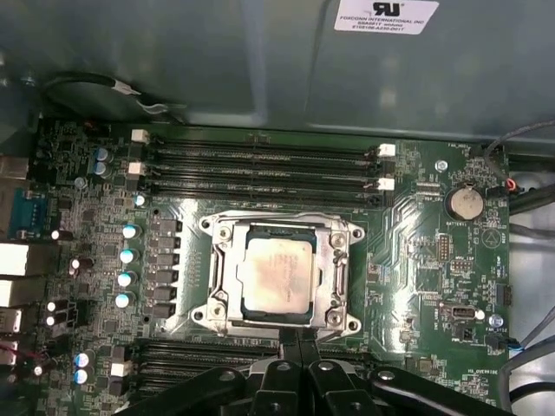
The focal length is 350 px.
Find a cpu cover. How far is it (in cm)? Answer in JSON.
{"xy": [333, 272], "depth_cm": 20.5}
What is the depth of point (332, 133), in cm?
22.0
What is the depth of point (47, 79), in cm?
16.8
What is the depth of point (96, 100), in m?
0.192
